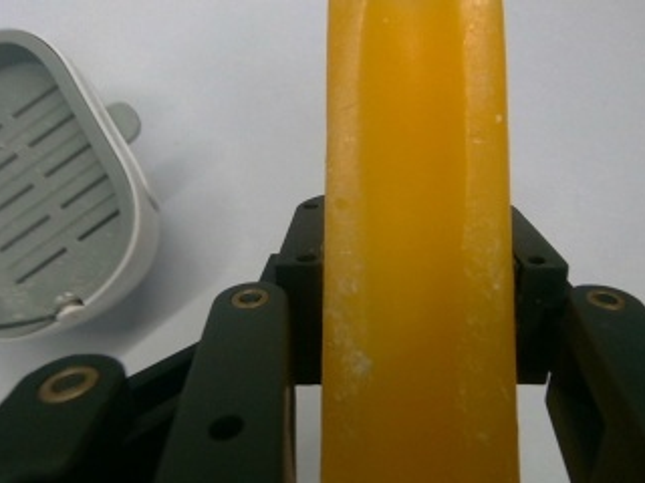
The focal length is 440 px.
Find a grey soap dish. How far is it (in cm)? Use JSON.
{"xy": [33, 198], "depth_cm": 18.2}
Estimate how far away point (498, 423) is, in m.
0.07
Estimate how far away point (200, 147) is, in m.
0.23
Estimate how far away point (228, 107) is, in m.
0.24
